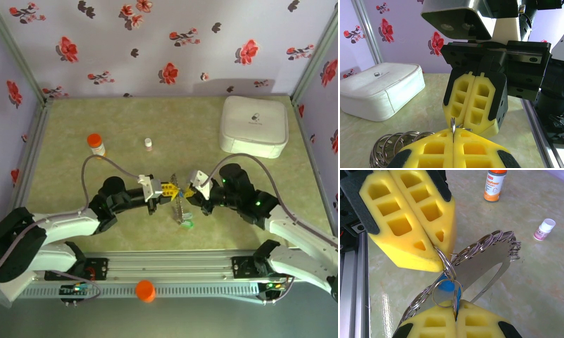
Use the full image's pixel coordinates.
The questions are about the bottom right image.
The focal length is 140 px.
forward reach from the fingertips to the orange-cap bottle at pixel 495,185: 37 centimeters.
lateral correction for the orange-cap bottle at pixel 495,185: Right.
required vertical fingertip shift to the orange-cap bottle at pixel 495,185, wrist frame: Up: 9 centimeters.
